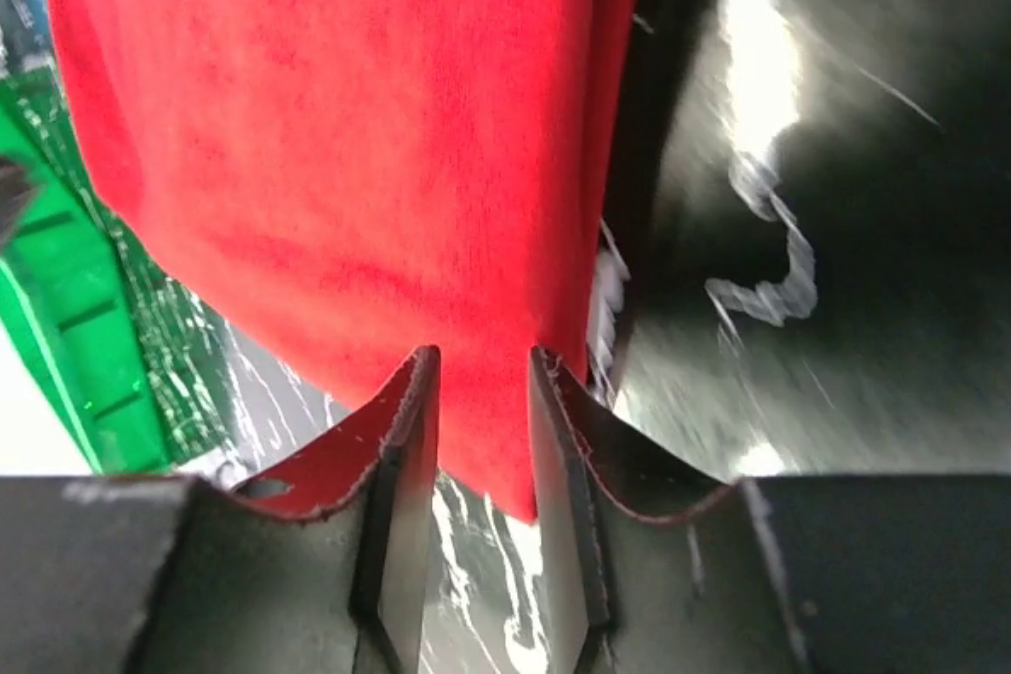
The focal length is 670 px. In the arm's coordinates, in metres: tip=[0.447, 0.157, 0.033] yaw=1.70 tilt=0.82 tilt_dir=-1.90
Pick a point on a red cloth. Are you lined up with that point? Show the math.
Red cloth: pixel (341, 68)
Going straight down, the gripper lands at: (513, 339)
Gap right in the picture ~ -0.058 m
Gap up in the picture ~ 0.053 m
Picture right, in the arm's axes = (cos(yaw), sin(yaw)) = (cos(1.70), sin(1.70)) = (-0.129, 0.992)
Picture up, in the arm's axes = (-sin(yaw), cos(yaw)) = (-0.992, -0.129)
Move = gap right * picture right + gap up * picture up = -0.058 * (-0.129, 0.992) + 0.053 * (-0.992, -0.129) = (-0.045, -0.064) m
Target = tip + move = (0.447, 0.157) + (-0.045, -0.064) = (0.402, 0.093) m
Length of the move = sqrt((-0.045)**2 + (-0.064)**2) = 0.078 m
Lined up (within 0.02 m)? 0.078 >= 0.02, so no
